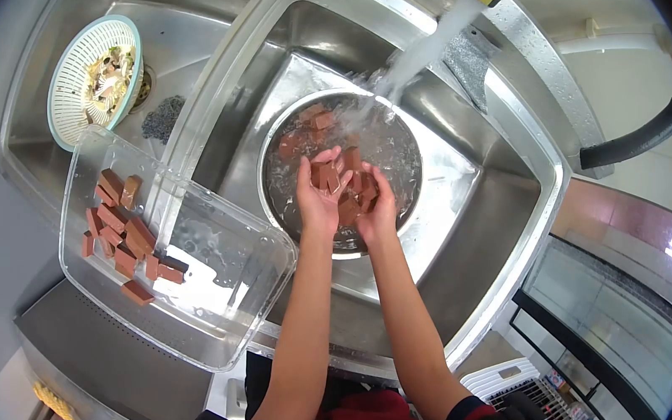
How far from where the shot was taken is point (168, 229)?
0.277 metres

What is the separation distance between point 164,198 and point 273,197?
0.173m

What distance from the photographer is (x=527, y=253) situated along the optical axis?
15.03 inches

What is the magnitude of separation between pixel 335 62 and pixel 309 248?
1.102 ft

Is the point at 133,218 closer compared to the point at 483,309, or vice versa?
the point at 133,218

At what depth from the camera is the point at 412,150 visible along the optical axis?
409mm

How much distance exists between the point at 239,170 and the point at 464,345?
560mm

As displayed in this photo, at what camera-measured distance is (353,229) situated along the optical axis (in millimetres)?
434

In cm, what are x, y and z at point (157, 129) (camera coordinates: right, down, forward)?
(-33.2, -15.7, 38.2)

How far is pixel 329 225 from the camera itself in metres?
0.362

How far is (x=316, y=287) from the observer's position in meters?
0.326

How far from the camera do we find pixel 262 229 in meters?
0.250

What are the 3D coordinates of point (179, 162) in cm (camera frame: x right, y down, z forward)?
(-18.6, -5.9, 26.3)

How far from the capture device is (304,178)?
13.85 inches

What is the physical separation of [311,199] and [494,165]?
439 millimetres

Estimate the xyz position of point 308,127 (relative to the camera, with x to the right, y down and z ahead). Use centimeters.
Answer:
(-4.2, -12.9, 38.8)

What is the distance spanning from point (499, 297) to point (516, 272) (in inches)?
2.25

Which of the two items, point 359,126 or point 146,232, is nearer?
point 146,232

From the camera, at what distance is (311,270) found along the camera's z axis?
33.2 centimetres

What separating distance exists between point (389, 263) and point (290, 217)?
17.5 cm
